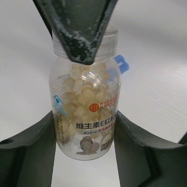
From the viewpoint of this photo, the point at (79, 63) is 0.076 m away.
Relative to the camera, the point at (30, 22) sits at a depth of 0.449 m.
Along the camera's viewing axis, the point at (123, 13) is 0.366 m out.
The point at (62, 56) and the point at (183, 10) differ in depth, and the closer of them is the point at (62, 56).
